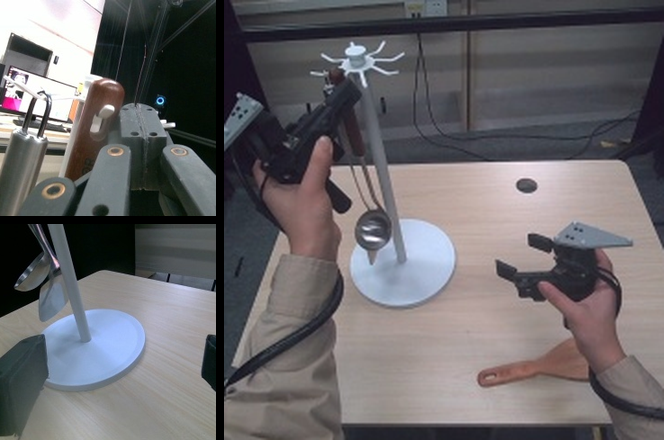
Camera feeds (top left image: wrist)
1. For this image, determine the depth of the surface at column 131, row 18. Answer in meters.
1.556 m.
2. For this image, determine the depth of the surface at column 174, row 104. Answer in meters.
1.389 m.
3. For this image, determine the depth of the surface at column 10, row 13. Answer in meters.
3.637 m.
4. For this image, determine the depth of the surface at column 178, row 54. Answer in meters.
1.430 m.
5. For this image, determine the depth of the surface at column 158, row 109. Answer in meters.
1.467 m.
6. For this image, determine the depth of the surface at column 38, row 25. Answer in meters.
3.978 m.
